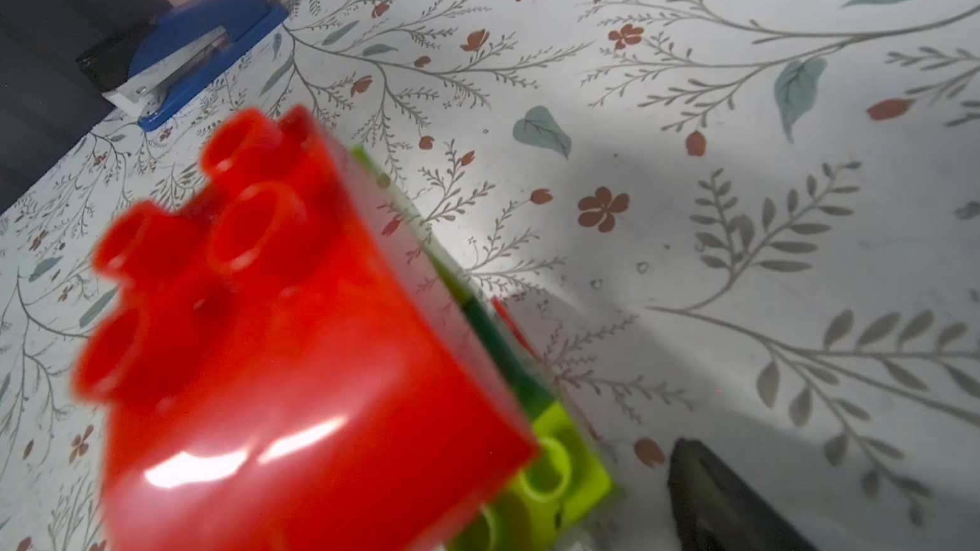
Is the tool tip left of the blue stapler at pixel (202,42)? (yes/no)
Answer: no
Distance from the jaw tips to the blue stapler at pixel (202,42) along the approach axis?
Answer: Roughly 30 cm.
